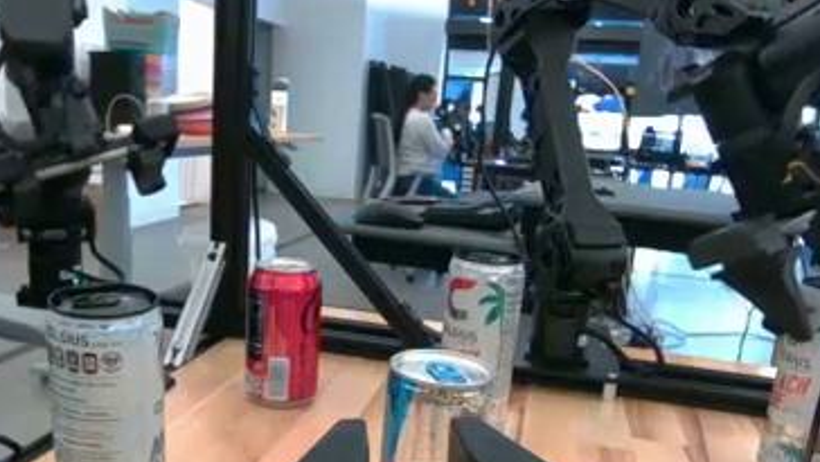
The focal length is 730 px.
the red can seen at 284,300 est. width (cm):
6
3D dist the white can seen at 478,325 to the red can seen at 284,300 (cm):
16
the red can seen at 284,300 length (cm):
12
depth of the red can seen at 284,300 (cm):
60
